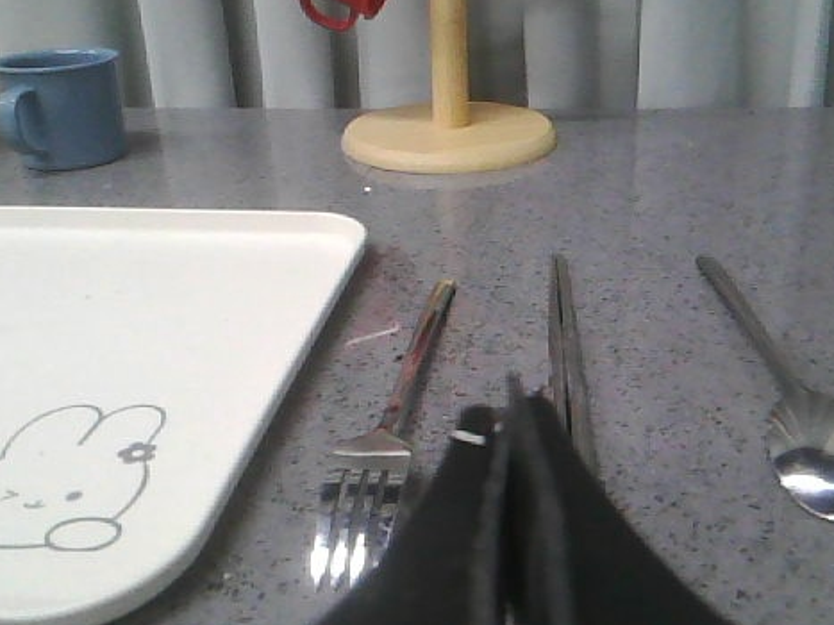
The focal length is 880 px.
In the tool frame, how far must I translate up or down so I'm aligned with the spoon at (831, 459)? 92 mm down
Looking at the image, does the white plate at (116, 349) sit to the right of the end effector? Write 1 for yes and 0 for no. 0
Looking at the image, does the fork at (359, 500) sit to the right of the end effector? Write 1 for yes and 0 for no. 0
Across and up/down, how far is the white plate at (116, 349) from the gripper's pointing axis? 152 mm left / 94 mm down
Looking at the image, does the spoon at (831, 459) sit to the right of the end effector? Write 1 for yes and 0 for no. 1
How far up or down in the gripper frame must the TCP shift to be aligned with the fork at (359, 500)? 95 mm down
